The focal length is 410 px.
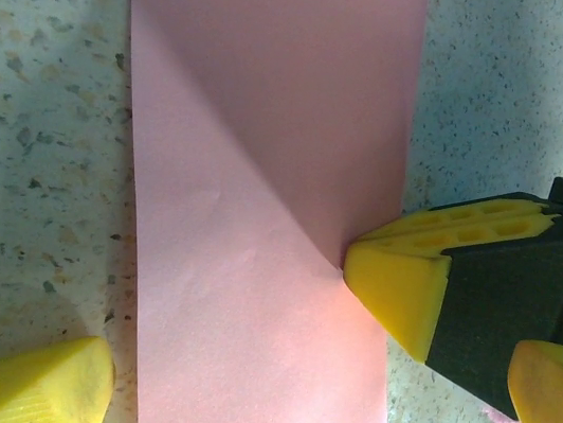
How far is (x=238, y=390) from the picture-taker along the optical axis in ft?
0.417

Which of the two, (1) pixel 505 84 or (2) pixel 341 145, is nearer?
(2) pixel 341 145

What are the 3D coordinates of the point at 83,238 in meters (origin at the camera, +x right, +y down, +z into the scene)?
(-0.045, 0.006, 0.096)

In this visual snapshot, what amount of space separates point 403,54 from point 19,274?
0.136 m

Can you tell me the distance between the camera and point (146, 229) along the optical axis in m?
0.104

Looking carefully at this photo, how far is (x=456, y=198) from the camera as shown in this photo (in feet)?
0.590

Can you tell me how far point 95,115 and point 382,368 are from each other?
13.9 centimetres

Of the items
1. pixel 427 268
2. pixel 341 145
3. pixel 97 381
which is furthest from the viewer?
pixel 341 145

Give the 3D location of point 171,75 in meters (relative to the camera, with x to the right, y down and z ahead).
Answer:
(-0.027, -0.033, 0.102)

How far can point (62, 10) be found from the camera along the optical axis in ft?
0.287

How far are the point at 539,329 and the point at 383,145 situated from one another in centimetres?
7.7

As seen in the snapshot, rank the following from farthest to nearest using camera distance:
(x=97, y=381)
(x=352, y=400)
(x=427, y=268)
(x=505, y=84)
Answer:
1. (x=505, y=84)
2. (x=352, y=400)
3. (x=427, y=268)
4. (x=97, y=381)

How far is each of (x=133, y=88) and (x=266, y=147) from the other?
0.128ft

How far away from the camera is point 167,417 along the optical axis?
11.5 centimetres

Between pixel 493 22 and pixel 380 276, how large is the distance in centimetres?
13.2

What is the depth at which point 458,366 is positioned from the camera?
0.117 metres

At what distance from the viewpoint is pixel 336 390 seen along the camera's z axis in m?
0.152

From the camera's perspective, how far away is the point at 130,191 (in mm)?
101

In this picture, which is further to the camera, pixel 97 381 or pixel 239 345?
pixel 239 345

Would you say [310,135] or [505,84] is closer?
[310,135]

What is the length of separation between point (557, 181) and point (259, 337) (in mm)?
134

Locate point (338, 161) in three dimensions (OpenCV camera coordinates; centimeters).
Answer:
(1.9, -1.7, 13.7)

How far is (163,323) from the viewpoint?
110mm
